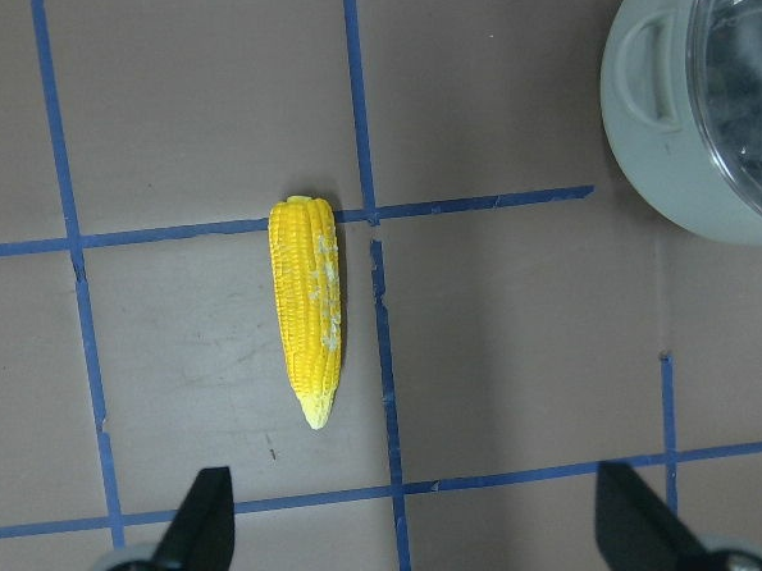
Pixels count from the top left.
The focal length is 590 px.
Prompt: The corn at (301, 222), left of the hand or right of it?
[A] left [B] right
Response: A

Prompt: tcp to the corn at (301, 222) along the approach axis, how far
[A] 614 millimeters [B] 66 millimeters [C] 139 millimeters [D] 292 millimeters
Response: D

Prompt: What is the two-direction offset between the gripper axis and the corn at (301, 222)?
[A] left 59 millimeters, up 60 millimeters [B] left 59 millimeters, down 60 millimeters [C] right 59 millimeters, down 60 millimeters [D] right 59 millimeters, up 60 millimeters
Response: A

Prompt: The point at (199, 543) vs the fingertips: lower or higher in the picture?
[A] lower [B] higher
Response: A

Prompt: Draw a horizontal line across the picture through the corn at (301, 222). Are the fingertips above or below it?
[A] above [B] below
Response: B

